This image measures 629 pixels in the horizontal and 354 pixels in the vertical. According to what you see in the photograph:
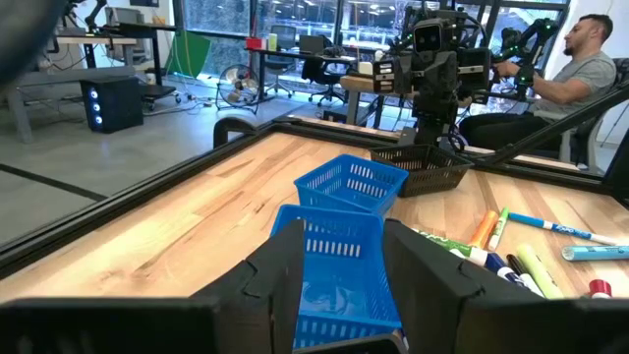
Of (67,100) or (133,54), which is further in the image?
(133,54)

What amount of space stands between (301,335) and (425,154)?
50.2cm

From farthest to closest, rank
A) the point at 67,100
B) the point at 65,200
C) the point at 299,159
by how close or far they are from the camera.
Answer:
the point at 67,100 > the point at 65,200 > the point at 299,159

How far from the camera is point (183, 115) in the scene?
4.021 m

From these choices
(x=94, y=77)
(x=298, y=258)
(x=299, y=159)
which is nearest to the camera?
(x=298, y=258)

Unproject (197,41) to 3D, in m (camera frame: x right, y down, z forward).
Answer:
(-1.820, -2.104, 4.819)

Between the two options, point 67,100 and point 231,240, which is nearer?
point 231,240

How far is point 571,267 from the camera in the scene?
391mm

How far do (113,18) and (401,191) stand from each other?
14.041 ft

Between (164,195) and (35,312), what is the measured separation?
1.547ft

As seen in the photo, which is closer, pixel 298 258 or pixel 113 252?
pixel 298 258

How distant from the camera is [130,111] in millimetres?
3385

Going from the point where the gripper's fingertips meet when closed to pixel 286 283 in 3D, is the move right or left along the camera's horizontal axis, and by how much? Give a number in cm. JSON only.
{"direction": "left", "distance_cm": 1.7}

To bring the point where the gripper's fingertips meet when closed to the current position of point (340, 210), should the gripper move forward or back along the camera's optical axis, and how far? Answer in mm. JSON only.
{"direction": "forward", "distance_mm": 246}

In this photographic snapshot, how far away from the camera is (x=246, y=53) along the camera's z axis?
4.787 meters

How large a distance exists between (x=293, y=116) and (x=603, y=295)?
0.734 m

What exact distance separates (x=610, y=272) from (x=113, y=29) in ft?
14.562

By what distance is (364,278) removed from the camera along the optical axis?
340mm

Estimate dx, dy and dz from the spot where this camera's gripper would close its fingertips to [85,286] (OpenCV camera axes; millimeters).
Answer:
(-228, 82, 187)

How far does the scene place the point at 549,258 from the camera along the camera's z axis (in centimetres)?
40.5

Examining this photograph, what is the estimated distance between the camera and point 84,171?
2392mm

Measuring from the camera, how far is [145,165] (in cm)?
258.7

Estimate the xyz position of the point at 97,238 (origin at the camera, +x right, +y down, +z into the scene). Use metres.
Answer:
(-0.252, 0.067, 0.363)

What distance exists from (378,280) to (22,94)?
381.5 centimetres

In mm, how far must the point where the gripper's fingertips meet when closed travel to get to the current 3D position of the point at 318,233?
256

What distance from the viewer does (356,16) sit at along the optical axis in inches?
158.03

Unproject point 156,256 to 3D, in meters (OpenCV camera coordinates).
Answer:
(-0.174, 0.083, 0.344)
